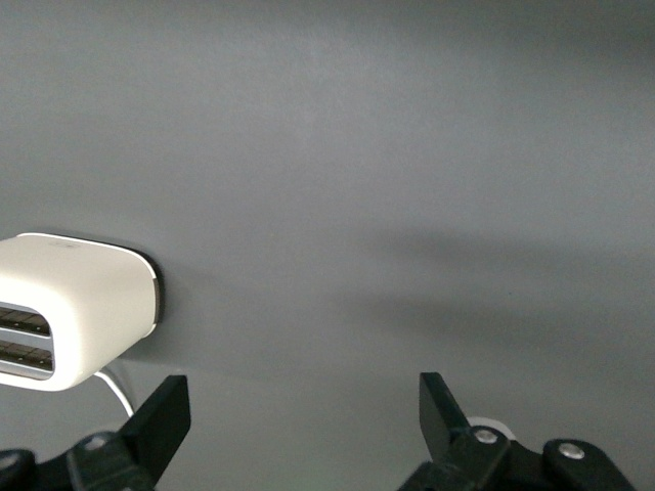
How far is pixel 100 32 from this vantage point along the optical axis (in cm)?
48.3

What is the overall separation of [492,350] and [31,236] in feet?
2.102

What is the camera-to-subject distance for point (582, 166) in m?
0.439

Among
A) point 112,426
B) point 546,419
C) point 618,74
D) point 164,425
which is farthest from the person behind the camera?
point 112,426

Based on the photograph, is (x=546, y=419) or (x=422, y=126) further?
(x=546, y=419)

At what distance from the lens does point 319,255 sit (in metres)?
0.513

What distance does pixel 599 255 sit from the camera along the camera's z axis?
1.510ft

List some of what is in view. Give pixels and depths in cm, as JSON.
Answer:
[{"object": "toaster", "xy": [72, 322], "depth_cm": 41.3}]

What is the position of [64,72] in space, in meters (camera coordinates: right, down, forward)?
(-0.340, -0.228, 0.503)

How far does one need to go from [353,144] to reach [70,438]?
67.6cm

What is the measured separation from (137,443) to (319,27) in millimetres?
453

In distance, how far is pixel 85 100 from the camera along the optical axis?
508 mm

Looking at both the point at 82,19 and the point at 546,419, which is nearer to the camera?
the point at 82,19

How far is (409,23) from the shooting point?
1.408 feet

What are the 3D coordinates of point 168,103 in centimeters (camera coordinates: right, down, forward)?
(-20.3, -18.3, 49.3)

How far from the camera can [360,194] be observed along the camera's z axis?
48.5 cm

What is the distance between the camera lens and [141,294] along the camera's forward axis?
51.6 centimetres

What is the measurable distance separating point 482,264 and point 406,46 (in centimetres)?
26.7
